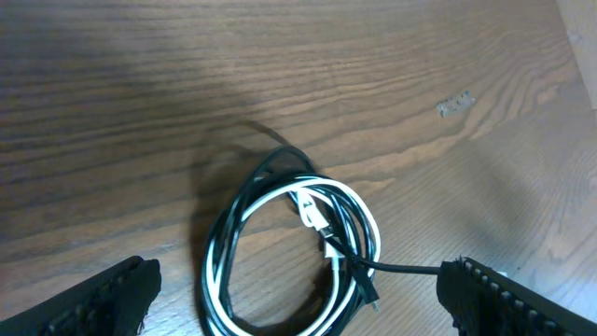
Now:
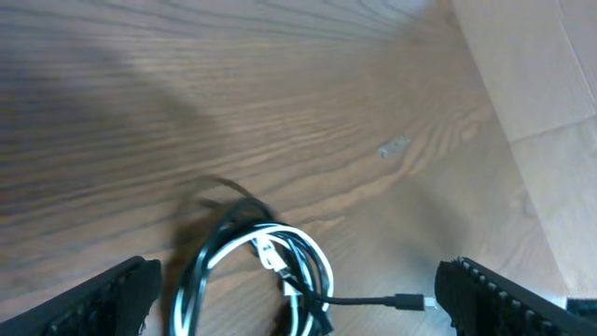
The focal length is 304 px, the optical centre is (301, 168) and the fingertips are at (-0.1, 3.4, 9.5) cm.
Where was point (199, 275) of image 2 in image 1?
[231, 226]
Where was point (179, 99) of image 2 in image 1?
[216, 37]
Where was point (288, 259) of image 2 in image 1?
[331, 218]
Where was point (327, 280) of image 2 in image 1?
[374, 244]
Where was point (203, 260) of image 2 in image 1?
[237, 213]
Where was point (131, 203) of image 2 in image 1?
[162, 146]
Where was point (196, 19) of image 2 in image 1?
out of view
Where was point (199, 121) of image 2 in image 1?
[237, 62]
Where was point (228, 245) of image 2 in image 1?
[264, 197]
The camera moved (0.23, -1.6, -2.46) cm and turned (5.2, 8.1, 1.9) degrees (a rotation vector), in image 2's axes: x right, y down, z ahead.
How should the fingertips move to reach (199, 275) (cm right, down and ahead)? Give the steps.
In image 1: (231, 226)
Lens distortion: small, but the parallax is too slight for a reliable depth
Depth ≈ 17.0 cm
Right of the camera = (x - centre x) × depth / focal length = (199 - 301) × 17.0 / 304 = -5.7 cm
Down from the camera = (y - centre y) × depth / focal length = (275 - 168) × 17.0 / 304 = 6.0 cm
Offset = (right, down, depth) - fingertips = (-5.7, 6.0, 17.0) - (-0.1, 3.4, 9.5) = (-5.6, 2.6, 7.5) cm
Between the fingers? no
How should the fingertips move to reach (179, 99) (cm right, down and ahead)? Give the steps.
In image 1: (216, 37)
Lens distortion: small
Without the rotation = (216, 37) rotated by (-5.2, -8.1, -1.9) degrees = (167, 66)
Parallax in y = 66 - 99 = -33 px
Pixels from centre = 66 - 168 = -102 px
Depth = (focal length × move down - pixels from centre × move ahead) / parallax = (304 × (-1.6) - (-102) × (-2.46)) / (-33) = (-486.4 - 250.92) / (-33) = -737.32 / (-33) = 22.3 cm
Right of the camera = (x - centre x) × depth / focal length = (179 - 301) × 22.3 / 304 = -8.9 cm
Down from the camera = (y - centre y) × depth / focal length = (99 - 168) × 22.3 / 304 = -5.1 cm
Offset = (right, down, depth) - fingertips = (-8.9, -5.1, 22.3) - (-0.1, 3.4, 9.5) = (-8.8, -8.5, 12.8) cm
Between the fingers? no
